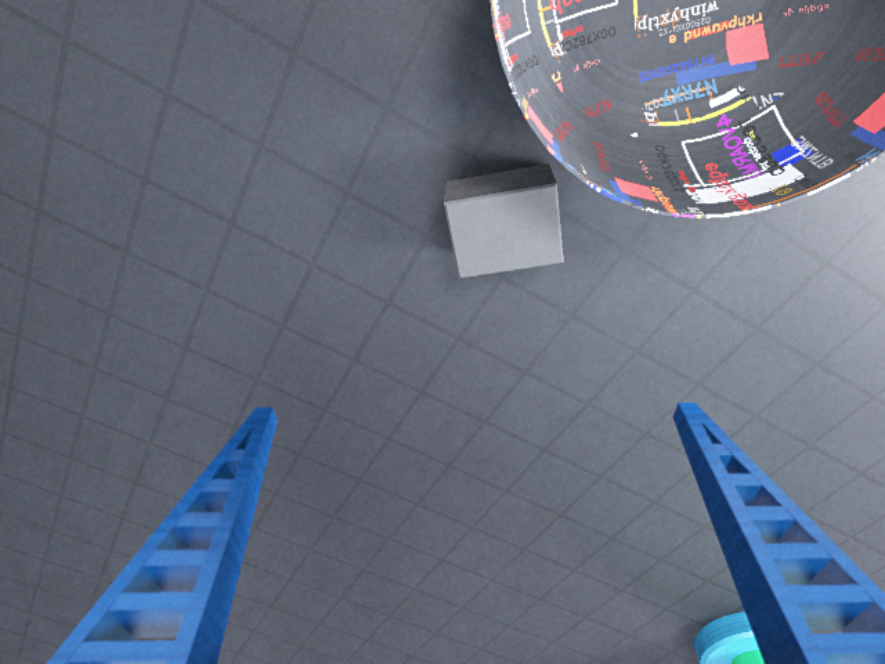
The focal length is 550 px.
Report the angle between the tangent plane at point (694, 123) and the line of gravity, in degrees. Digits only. 42
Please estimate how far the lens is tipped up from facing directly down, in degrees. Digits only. 32
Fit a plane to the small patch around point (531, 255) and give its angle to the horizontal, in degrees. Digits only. 0
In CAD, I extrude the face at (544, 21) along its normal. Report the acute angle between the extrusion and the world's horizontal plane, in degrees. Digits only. 42
